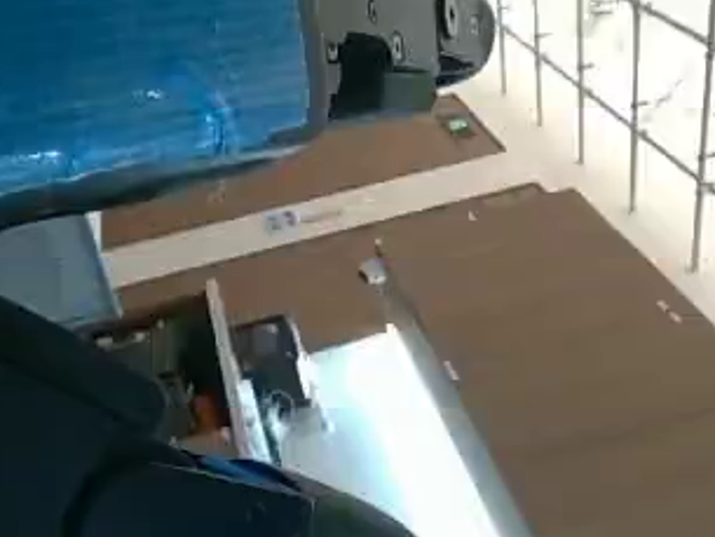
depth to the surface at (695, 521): 2.82 m
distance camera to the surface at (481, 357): 3.50 m
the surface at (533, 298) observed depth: 3.76 m
